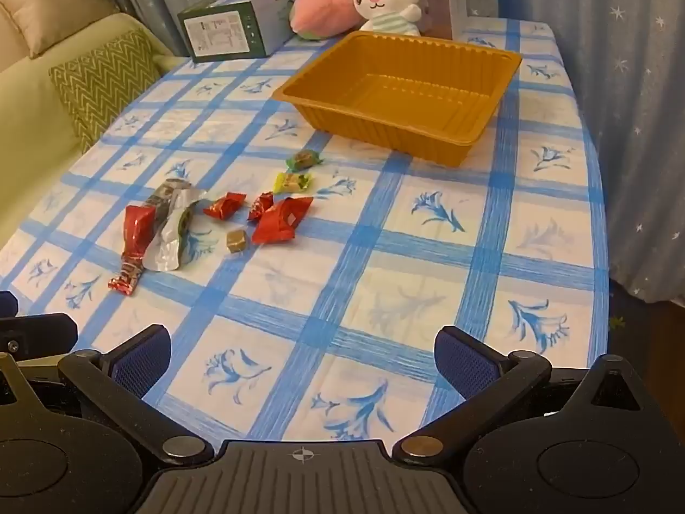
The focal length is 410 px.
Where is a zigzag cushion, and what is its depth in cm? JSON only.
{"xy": [96, 85], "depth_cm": 129.4}
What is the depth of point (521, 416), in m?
0.070
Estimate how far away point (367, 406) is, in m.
0.280
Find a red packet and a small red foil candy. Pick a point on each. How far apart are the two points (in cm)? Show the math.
Red packet: pixel (265, 200), depth ≈ 44.2 cm
Small red foil candy: pixel (223, 210), depth ≈ 45.4 cm
Gap in the image plane ≈ 5.0 cm
Depth gap = 45.4 − 44.2 = 1.2 cm
Distance = √(gap in the image plane² + depth gap²) = √(5.0² + 1.2²) = 5.1 cm
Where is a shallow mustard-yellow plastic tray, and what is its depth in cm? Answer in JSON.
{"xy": [422, 97], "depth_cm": 53.6}
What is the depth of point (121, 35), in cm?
139.2
